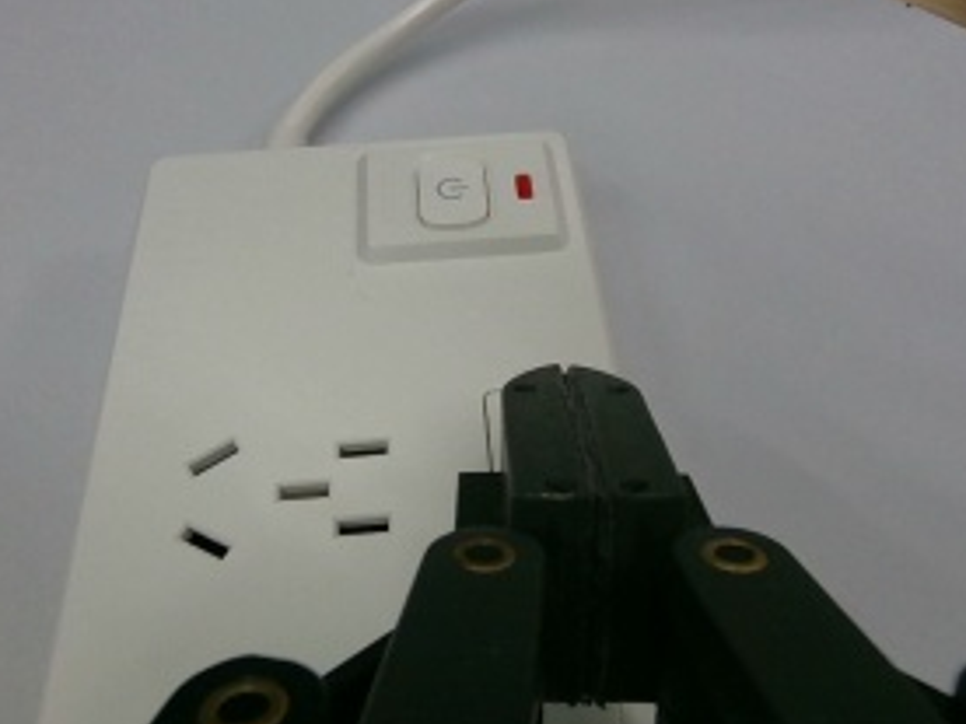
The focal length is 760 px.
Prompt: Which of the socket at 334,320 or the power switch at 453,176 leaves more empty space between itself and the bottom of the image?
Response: The power switch.

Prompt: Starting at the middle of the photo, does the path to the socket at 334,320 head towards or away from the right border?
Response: Away from.

